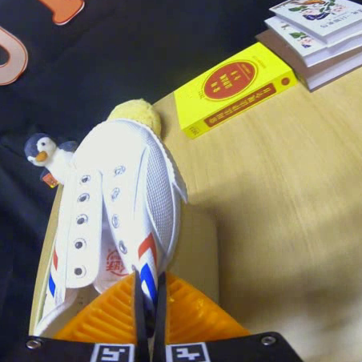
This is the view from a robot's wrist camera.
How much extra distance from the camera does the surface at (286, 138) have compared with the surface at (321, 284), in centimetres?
16.0 cm.
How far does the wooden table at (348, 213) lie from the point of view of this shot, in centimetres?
28.9 cm.
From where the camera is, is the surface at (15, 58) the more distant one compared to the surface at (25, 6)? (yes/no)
Yes.
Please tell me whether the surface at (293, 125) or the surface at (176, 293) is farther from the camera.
The surface at (293, 125).
